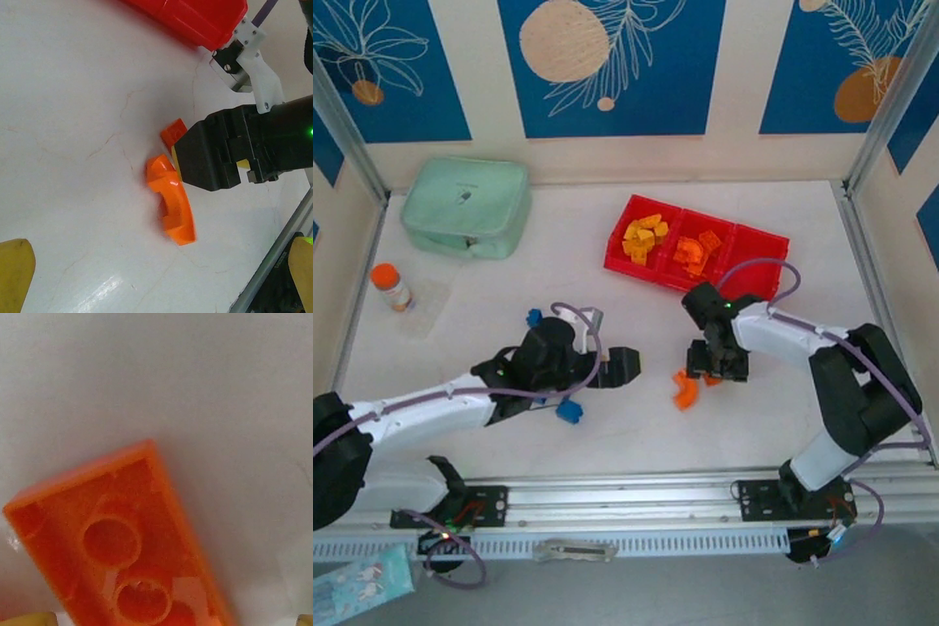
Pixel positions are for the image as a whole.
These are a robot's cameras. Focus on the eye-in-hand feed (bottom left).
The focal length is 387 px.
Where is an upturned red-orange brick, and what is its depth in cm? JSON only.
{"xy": [130, 578], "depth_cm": 8.0}
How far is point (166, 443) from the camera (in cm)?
8.3
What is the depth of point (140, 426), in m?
0.08
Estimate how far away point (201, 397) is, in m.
0.08
